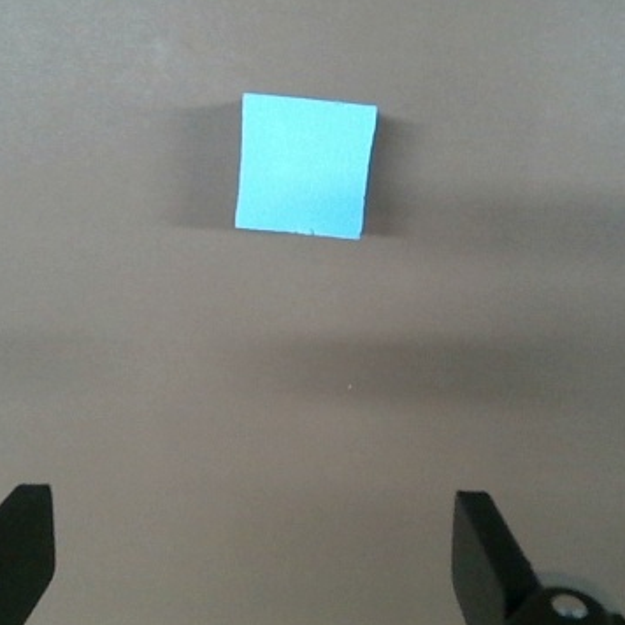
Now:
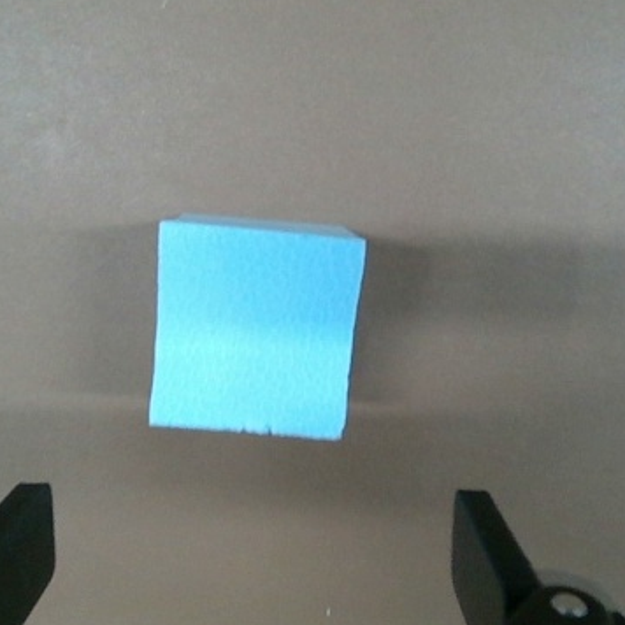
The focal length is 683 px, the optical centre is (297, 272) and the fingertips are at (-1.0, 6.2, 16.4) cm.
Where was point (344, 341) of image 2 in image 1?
[362, 174]
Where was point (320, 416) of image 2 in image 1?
[346, 224]
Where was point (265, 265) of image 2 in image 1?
[311, 123]
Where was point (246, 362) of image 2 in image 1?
[298, 187]
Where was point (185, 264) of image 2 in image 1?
[259, 121]
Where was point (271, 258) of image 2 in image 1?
[314, 118]
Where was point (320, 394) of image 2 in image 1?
[345, 209]
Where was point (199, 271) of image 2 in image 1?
[268, 126]
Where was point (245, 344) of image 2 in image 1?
[297, 175]
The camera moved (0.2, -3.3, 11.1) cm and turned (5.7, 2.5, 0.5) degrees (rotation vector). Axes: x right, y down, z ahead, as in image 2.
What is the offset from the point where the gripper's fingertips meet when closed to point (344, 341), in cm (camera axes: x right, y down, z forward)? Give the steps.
Match in image 1: (362, 174)
Lens distortion: small
Corrected for the turn = (362, 174) rotated by (-5.7, -2.5, -0.5) degrees = (331, 242)
Shift in y = 242 - 341 = -99 px
Pixels from centre = 242 - 272 = -30 px
Depth = (focal length * move down - pixels from centre * move ahead) / shift = (683 * (-3.3) - (-30) * 11.1) / (-99) = (-2253.9 - (-333)) / (-99) = -1920.9 / (-99) = 19.4 cm
Right of the camera = (x - centre x) * depth / focal length = (344 - 297) * 19.4 / 683 = 1.3 cm
Down from the camera = (y - centre y) * depth / focal length = (341 - 272) * 19.4 / 683 = 2.0 cm
From the fingertips = (right, down, depth) - fingertips = (1.3, 2.0, 19.4) - (-1.0, 6.2, 16.4) = (2.3, -4.2, 3.0) cm
Would the fingertips close on that exact spot? no
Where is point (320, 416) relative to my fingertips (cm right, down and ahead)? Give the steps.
Match in image 1: (346, 224)
Lens distortion: small
Corrected for the turn = (346, 224) rotated by (-5.7, -2.5, -0.5) degrees = (316, 292)
Shift in y = 292 - 416 = -124 px
Pixels from centre = 292 - 272 = 20 px
Depth = (focal length * move down - pixels from centre * move ahead) / shift = (683 * (-3.3) - 20 * 11.1) / (-124) = (-2253.9 - 222) / (-124) = -2475.9 / (-124) = 20.0 cm
Right of the camera = (x - centre x) * depth / focal length = (320 - 297) * 20.0 / 683 = 0.7 cm
Down from the camera = (y - centre y) * depth / focal length = (416 - 272) * 20.0 / 683 = 4.2 cm
From the fingertips = (right, down, depth) - fingertips = (0.7, 4.2, 20.0) - (-1.0, 6.2, 16.4) = (1.7, -2.0, 3.6) cm
Would the fingertips close on that exact spot? no
